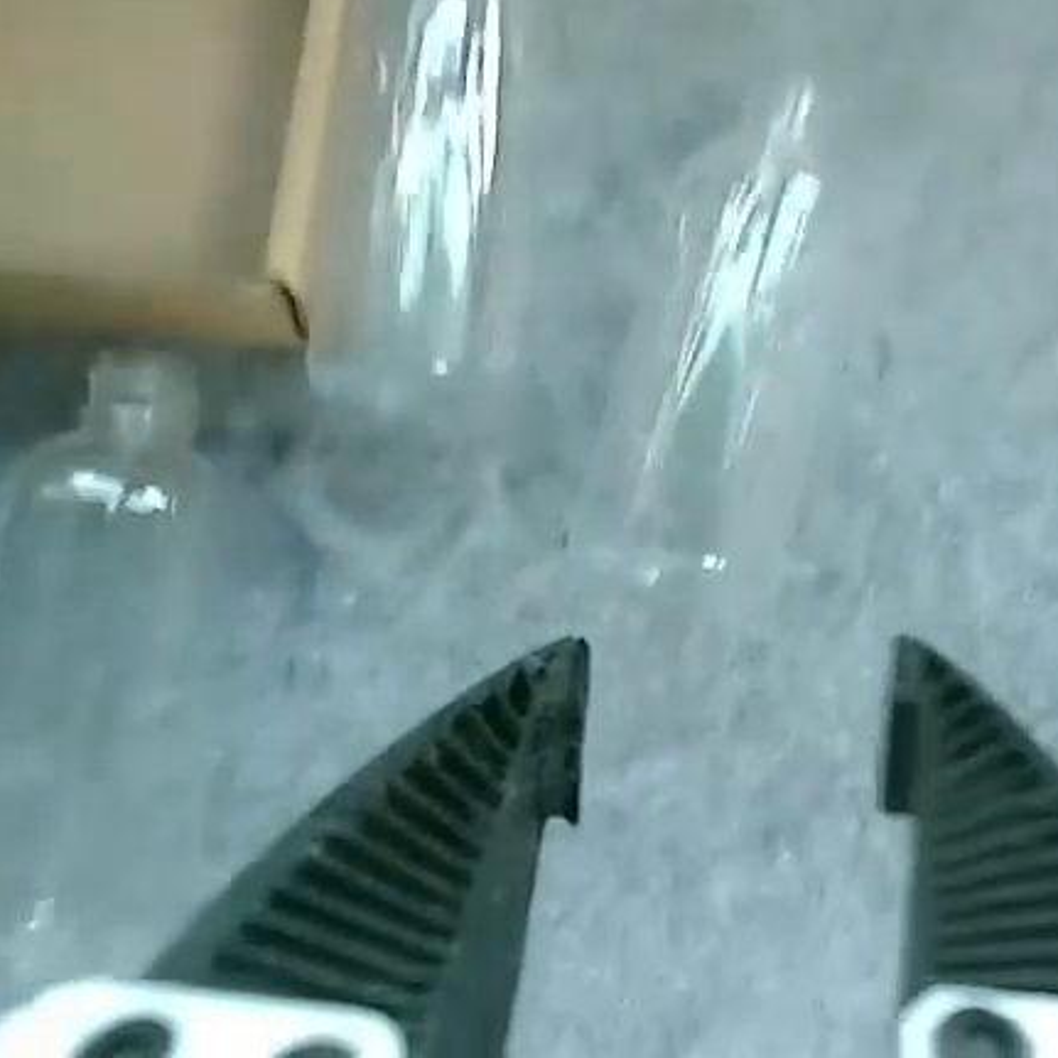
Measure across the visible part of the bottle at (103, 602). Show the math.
Actual size: about 12.2 cm
Edge pixels: (19, 997), (157, 356)
Size in pixels = sqrt((157 - 19)^2 + (997 - 356)^2) = 656 px
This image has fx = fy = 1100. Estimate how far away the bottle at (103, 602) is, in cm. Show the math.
Depth = focal length * actual size / size in pixels = 1100 * 12.2 / 656 = 20.5 cm
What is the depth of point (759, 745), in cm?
23.0
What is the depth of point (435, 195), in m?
0.244
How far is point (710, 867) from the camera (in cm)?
22.4
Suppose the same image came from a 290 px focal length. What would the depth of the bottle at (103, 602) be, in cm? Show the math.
Depth = focal length * actual size / size in pixels = 290 * 12.2 / 656 = 5.4 cm
